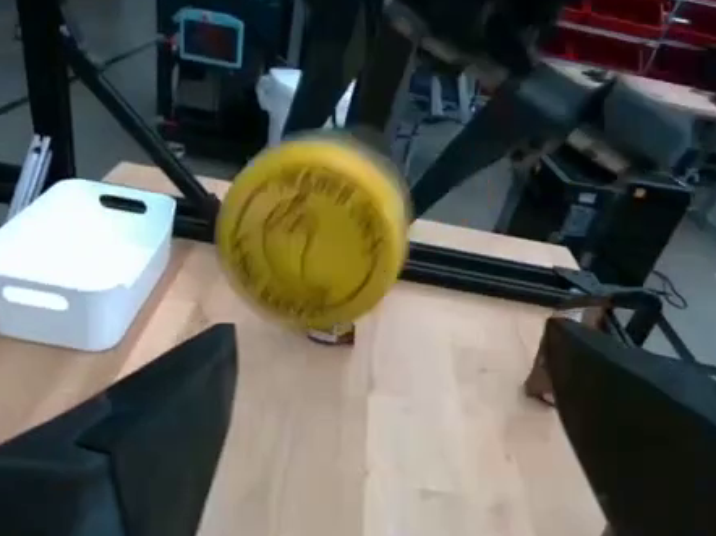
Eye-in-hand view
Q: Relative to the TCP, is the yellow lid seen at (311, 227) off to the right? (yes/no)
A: No.
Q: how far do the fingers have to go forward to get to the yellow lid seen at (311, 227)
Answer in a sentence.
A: The along-axis distance from the fingertips to the yellow lid seen at (311, 227) works out to 3.2 centimeters.
